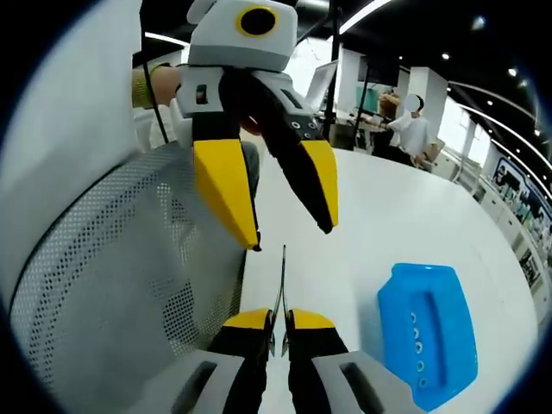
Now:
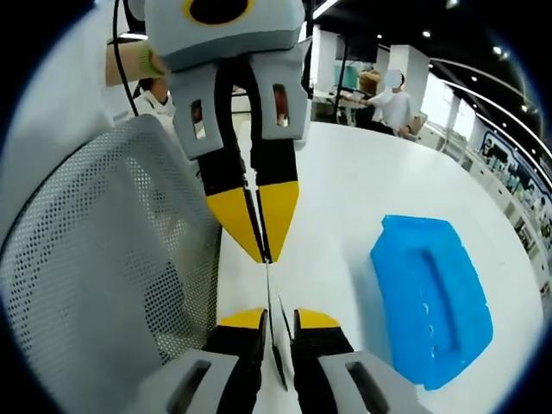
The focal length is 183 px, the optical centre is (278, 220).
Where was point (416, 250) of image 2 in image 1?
[419, 292]
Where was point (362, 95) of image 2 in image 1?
[382, 119]
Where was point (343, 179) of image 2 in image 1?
[360, 216]
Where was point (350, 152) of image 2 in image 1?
[368, 185]
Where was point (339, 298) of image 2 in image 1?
[344, 334]
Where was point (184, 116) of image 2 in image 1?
moved
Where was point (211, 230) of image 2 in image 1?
[232, 259]
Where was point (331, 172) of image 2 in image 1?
[349, 206]
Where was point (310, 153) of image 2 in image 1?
hidden
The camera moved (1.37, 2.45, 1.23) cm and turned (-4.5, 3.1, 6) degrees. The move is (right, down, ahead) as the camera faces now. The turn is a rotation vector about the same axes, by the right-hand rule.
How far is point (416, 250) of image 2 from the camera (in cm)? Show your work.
Same point in image 1: (419, 292)
Lens distortion: too large to triangulate
Estimated depth ≈ 18.4 cm
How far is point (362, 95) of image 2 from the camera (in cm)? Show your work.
Same point in image 1: (382, 119)
Lens distortion: too large to triangulate
Estimated depth ≈ 140.7 cm
